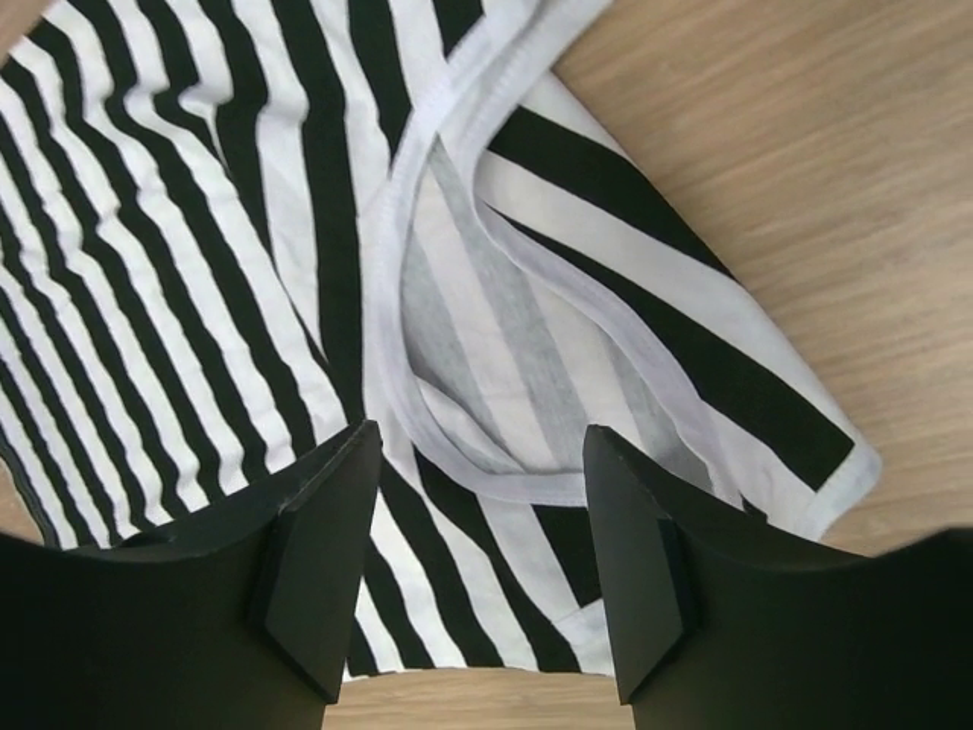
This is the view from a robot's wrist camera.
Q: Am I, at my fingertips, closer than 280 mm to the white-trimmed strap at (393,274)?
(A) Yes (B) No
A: (A)
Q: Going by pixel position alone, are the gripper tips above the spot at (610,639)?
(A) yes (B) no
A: (A)
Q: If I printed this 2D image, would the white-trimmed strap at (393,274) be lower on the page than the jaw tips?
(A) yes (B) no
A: (B)
